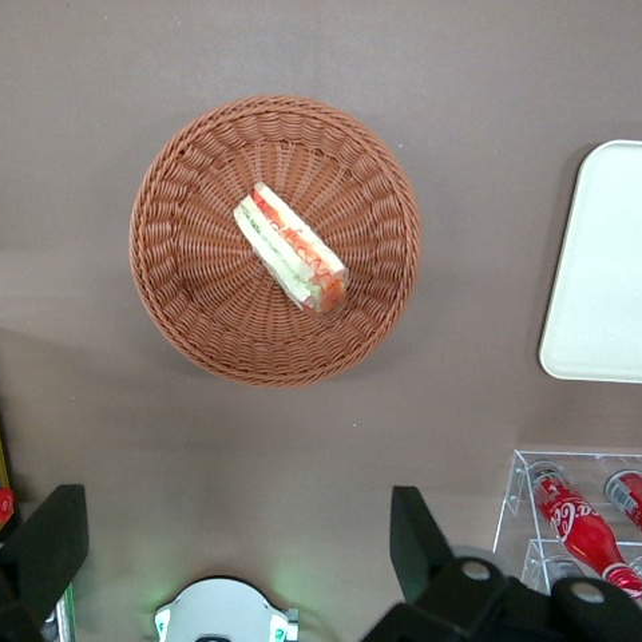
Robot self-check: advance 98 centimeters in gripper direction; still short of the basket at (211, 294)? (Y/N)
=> N
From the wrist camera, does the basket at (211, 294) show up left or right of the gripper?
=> Left
